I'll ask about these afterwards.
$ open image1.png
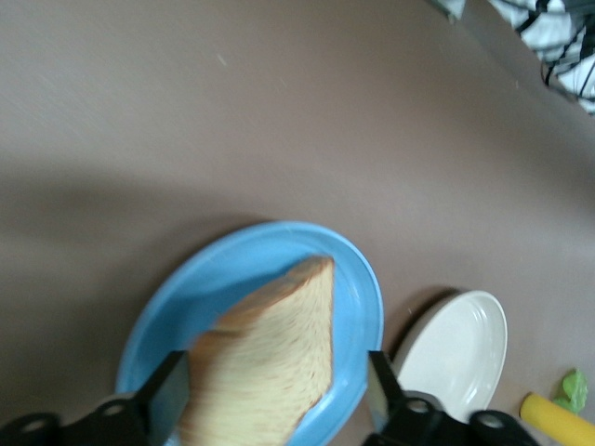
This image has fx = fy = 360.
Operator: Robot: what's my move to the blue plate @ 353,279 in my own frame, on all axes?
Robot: 53 mm to the right, 9 mm up, 126 mm forward
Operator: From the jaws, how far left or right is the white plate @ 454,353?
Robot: 190 mm to the right
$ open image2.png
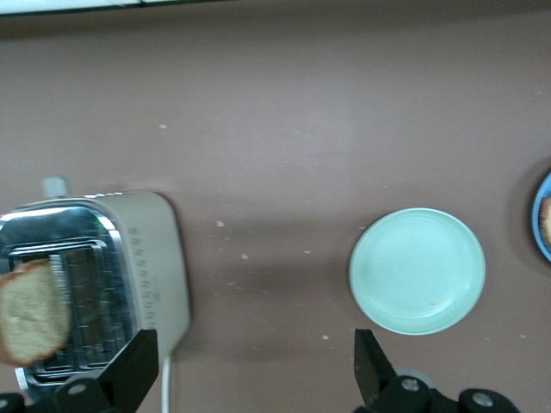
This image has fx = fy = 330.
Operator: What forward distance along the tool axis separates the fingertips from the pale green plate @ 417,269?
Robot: Approx. 350 mm
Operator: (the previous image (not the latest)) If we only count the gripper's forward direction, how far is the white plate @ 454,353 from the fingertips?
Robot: Approx. 245 mm
